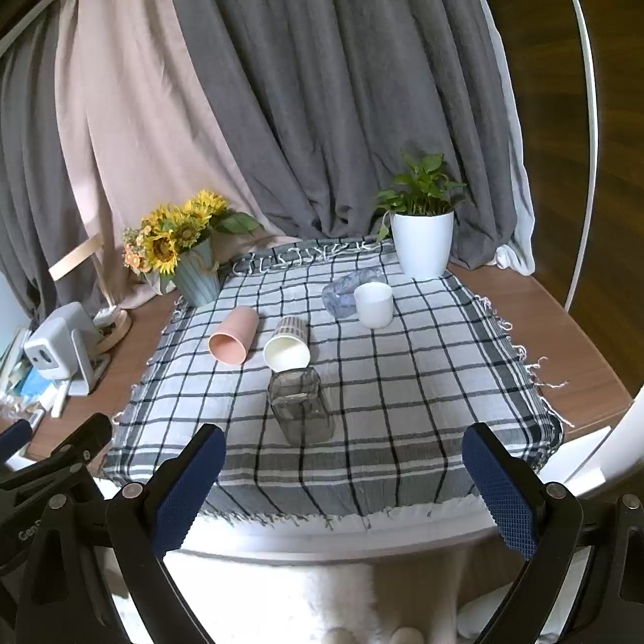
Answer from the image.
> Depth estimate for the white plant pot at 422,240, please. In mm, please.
I'd say 593 mm.
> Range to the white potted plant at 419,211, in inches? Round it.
23 in.
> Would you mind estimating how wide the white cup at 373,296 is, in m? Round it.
0.06 m wide.
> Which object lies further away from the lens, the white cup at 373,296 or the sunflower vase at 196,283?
The sunflower vase is further.
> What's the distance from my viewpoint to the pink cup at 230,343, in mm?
The camera is 530 mm from the pink cup at 230,343.
